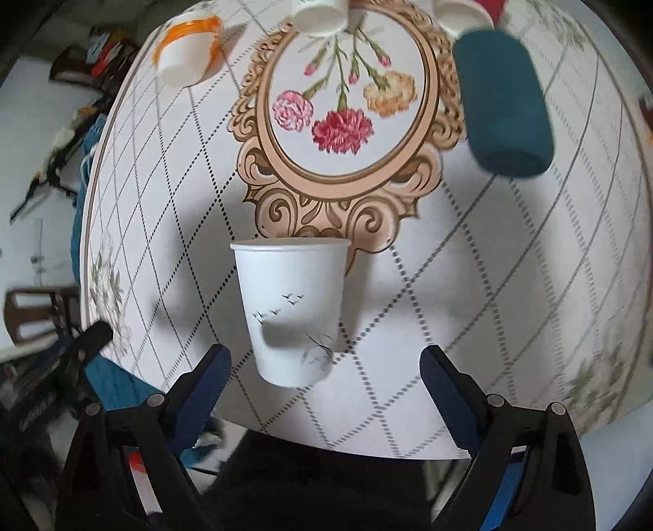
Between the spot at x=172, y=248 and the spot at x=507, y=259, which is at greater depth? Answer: spot at x=172, y=248
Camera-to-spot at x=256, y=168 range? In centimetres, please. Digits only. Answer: 18.9
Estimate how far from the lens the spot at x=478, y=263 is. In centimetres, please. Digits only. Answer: 17.2
